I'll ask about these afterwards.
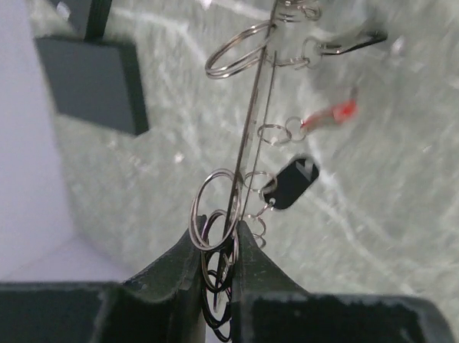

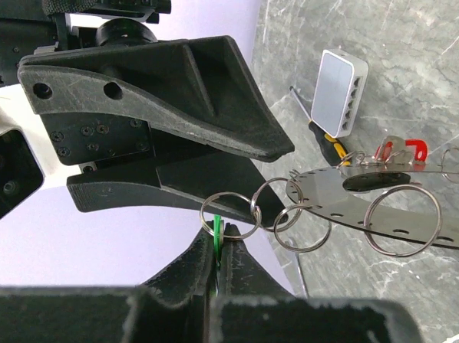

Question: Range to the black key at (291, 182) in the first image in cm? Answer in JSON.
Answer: {"result_cm": 32.1}

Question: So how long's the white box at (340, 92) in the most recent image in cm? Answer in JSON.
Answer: {"result_cm": 10.8}

